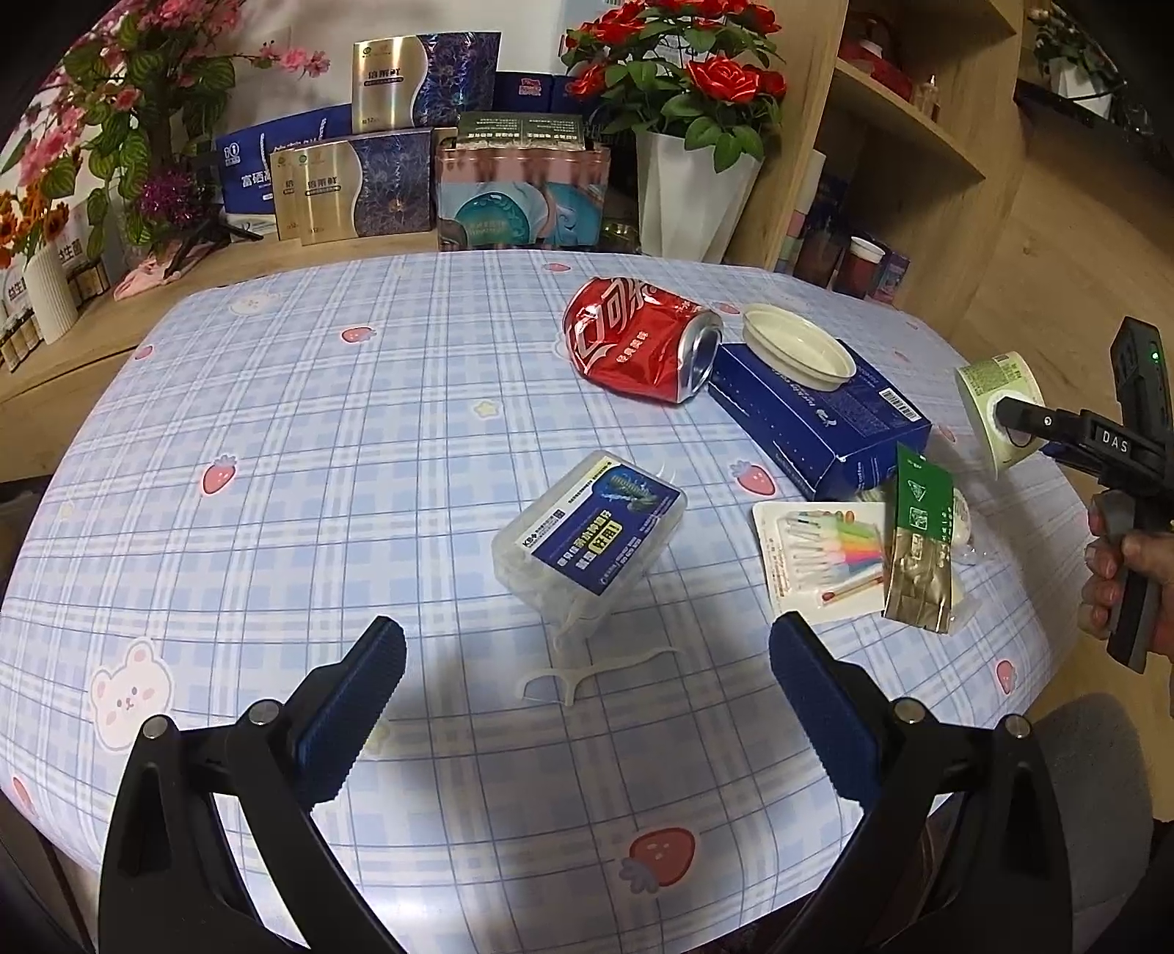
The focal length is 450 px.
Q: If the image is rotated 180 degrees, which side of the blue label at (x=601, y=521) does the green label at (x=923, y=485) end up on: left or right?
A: left
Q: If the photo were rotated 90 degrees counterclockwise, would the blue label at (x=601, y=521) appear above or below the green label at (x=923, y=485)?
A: below
